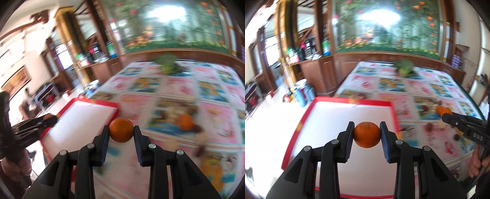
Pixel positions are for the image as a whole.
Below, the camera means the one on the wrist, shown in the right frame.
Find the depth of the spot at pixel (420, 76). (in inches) 19.7 inches.
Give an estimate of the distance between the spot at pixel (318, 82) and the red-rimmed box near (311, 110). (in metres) 1.370 metres.
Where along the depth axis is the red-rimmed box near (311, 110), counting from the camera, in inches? 10.4 inches.
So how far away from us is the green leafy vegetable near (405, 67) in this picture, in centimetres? 45.9 centimetres.
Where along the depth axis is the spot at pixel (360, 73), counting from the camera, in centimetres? 52.1 centimetres.
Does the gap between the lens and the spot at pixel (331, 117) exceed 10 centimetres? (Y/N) Y.
